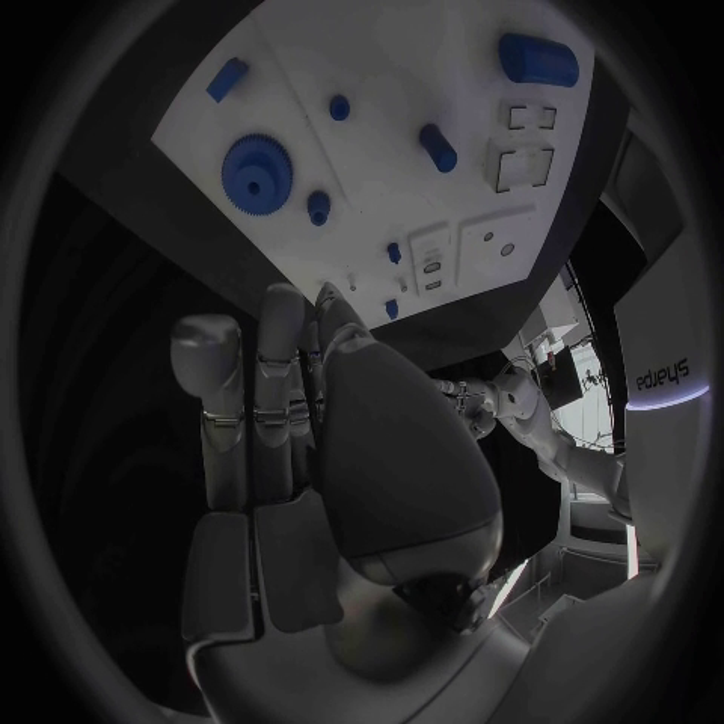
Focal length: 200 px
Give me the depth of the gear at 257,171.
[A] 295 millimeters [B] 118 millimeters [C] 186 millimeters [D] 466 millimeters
[B] 118 millimeters
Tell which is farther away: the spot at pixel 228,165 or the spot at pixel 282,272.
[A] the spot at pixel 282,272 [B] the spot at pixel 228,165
[A] the spot at pixel 282,272
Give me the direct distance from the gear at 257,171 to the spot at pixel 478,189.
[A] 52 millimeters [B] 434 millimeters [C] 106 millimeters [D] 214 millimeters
[D] 214 millimeters
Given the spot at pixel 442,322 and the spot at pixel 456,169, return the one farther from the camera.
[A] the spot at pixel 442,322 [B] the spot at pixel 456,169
[A] the spot at pixel 442,322
